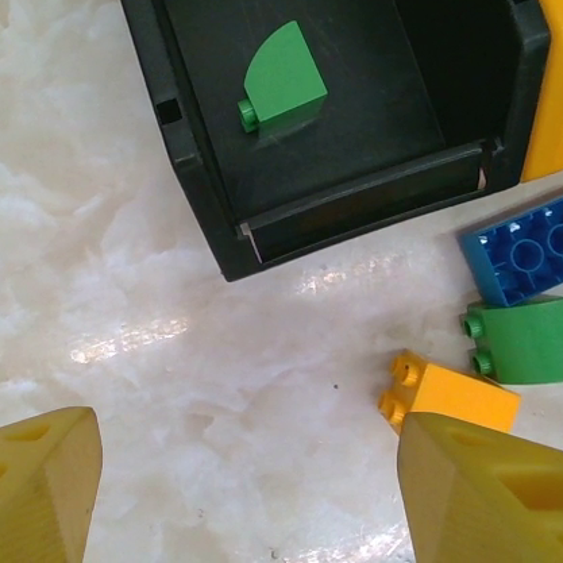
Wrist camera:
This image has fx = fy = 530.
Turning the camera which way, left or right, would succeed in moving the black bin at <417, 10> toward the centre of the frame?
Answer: right
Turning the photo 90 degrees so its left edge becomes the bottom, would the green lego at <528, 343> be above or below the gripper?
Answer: above
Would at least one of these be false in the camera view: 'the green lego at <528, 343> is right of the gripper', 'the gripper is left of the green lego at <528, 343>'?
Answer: no
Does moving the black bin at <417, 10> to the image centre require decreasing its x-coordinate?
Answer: yes
